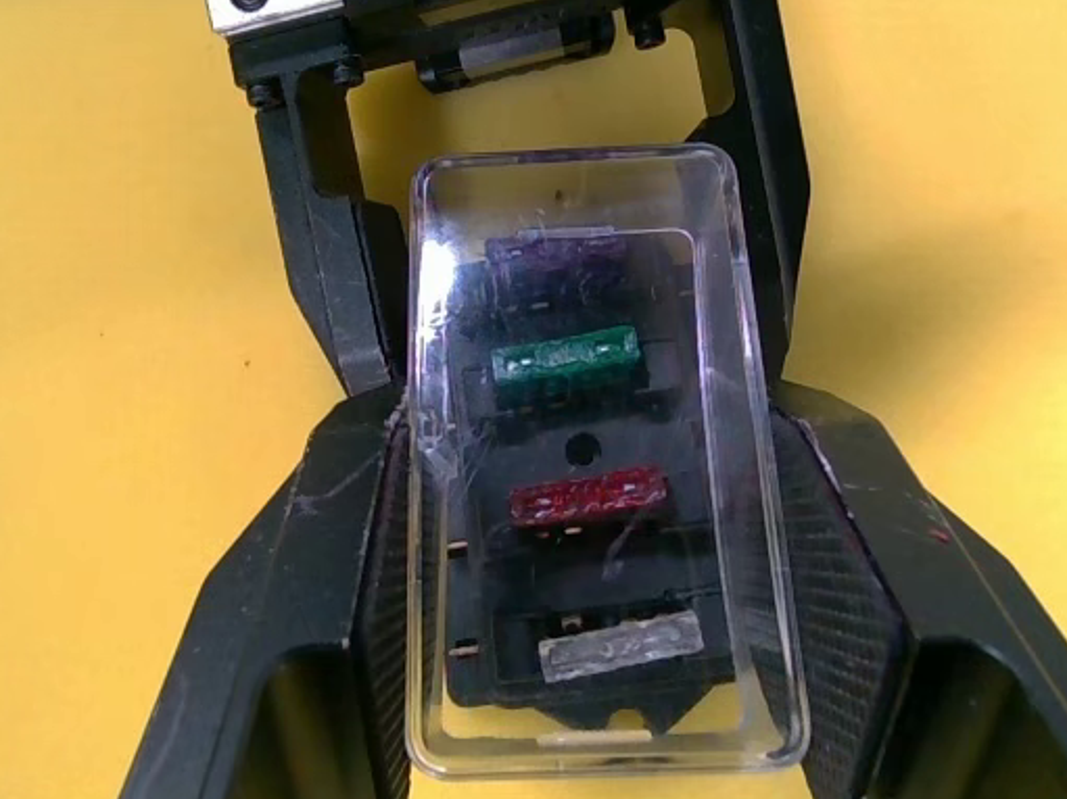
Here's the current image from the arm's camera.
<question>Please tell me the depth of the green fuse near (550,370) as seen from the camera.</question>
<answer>9.4 cm</answer>
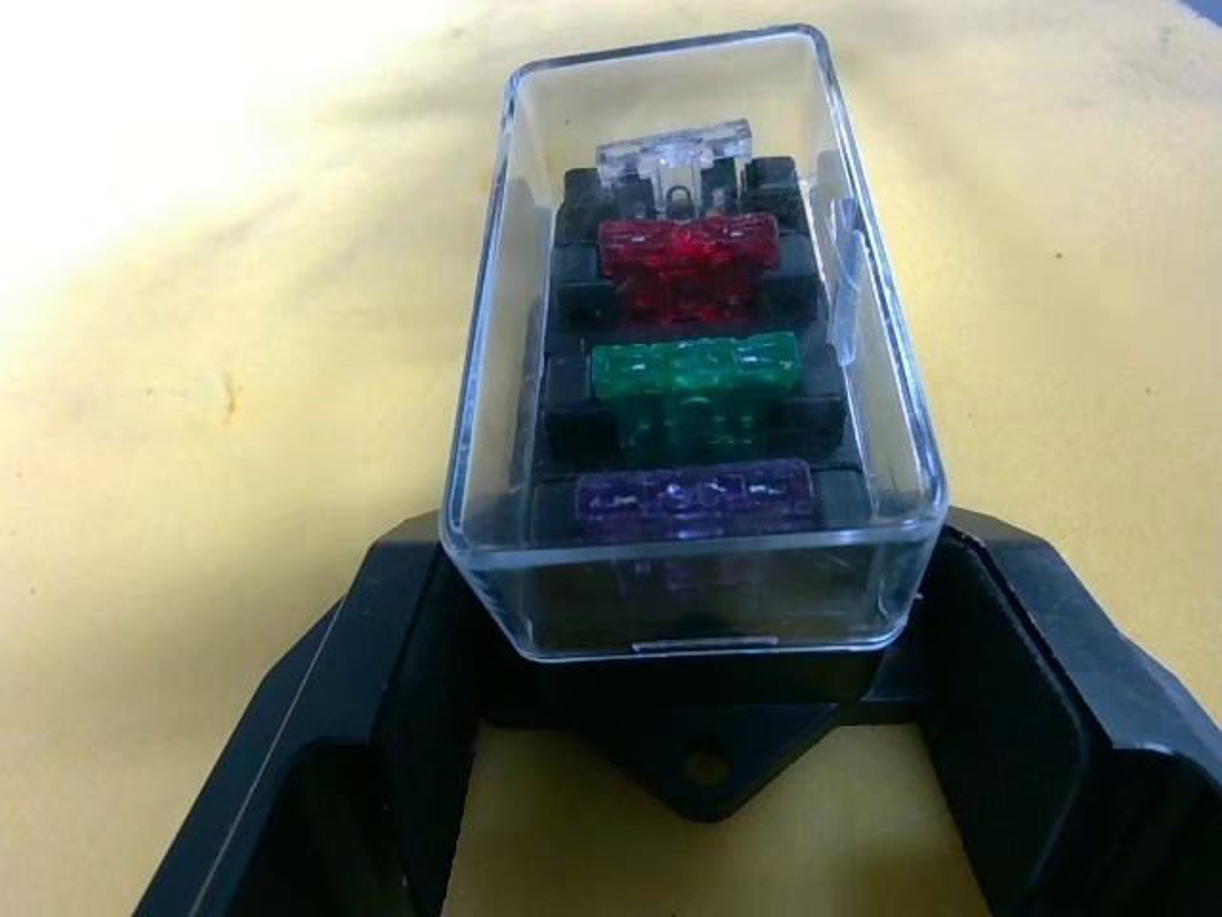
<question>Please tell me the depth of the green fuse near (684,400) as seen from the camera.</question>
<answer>7.8 cm</answer>
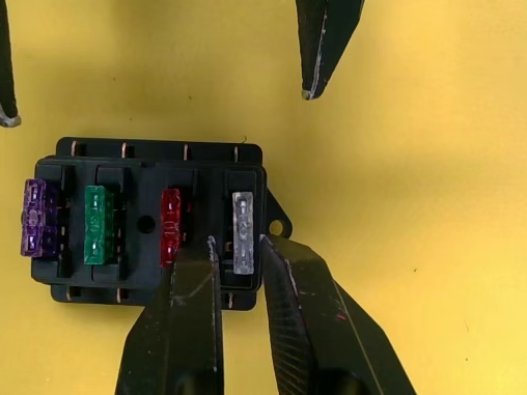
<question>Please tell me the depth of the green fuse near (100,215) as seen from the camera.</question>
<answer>11.2 cm</answer>
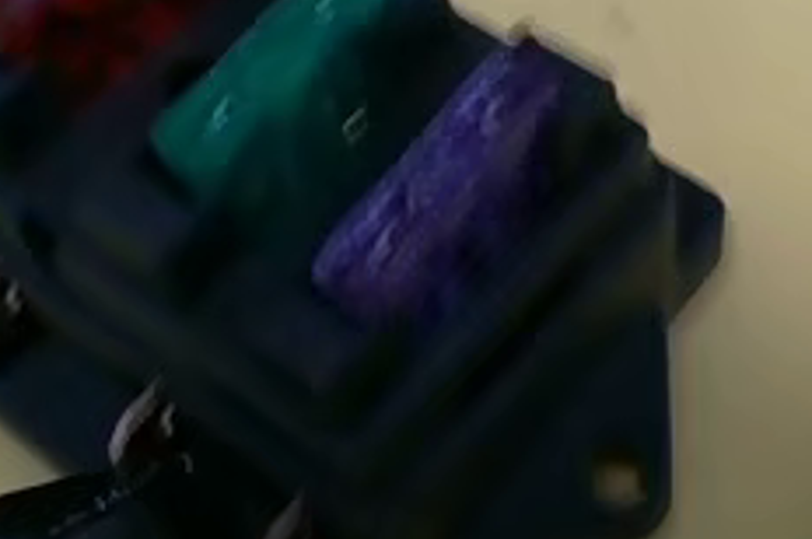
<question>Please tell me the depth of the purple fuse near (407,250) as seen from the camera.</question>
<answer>9.2 cm</answer>
